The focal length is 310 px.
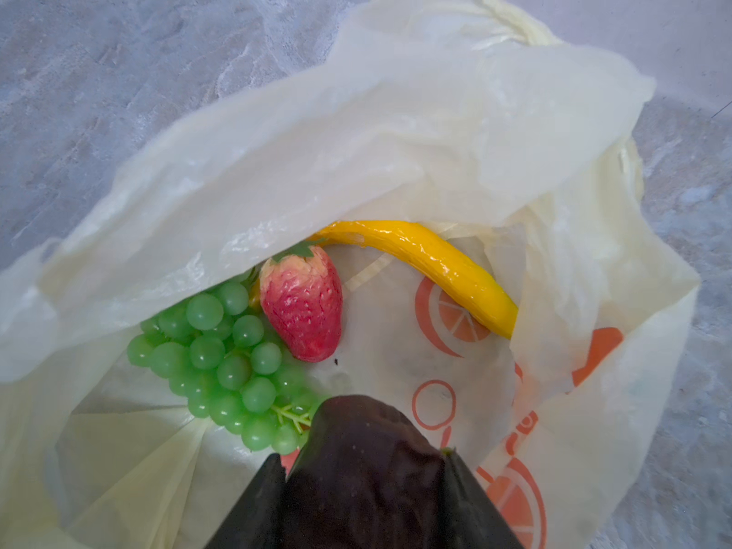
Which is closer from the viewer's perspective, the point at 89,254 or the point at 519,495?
the point at 89,254

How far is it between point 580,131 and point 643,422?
11.2cm

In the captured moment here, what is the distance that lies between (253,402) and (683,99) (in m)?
0.449

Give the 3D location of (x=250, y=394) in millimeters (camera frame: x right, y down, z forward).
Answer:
(-63, 62, 166)

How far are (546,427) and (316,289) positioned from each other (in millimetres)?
132

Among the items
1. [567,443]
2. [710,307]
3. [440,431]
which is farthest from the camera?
[710,307]

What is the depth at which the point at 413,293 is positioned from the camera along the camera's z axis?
0.755 feet

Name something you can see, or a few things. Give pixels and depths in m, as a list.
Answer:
- dark brown fruit [364, 490]: 0.069 m
- yellow banana [435, 266]: 0.208 m
- strawberry [304, 309]: 0.179 m

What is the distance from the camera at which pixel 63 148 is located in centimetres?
25.7

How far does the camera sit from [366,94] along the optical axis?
0.084 m

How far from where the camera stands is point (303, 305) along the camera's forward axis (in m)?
0.178

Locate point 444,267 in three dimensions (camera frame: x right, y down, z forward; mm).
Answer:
(52, -3, 207)

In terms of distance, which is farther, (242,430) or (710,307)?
(710,307)

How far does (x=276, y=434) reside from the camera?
0.175 meters

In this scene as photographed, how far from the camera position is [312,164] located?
9.1 cm

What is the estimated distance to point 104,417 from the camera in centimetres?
19.1

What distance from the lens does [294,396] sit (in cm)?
18.4

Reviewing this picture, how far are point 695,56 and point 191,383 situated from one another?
46.5cm
